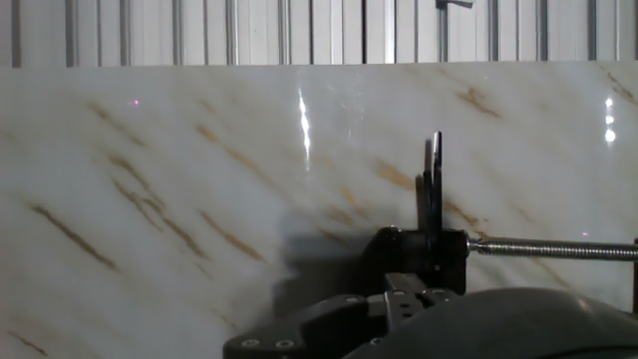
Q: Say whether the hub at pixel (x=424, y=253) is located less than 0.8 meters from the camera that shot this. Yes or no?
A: Yes
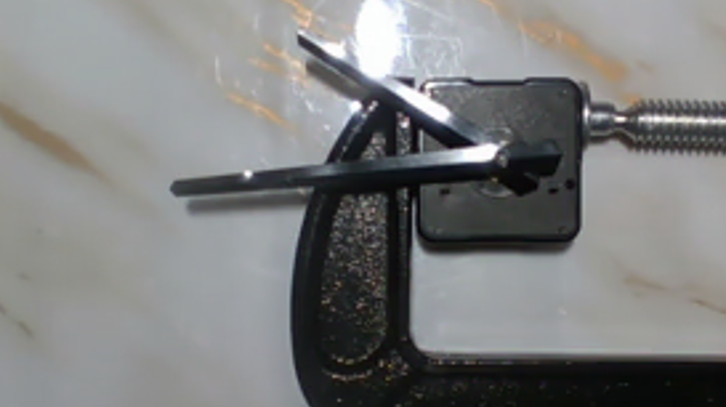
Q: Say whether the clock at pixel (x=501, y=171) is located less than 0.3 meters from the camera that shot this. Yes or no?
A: No
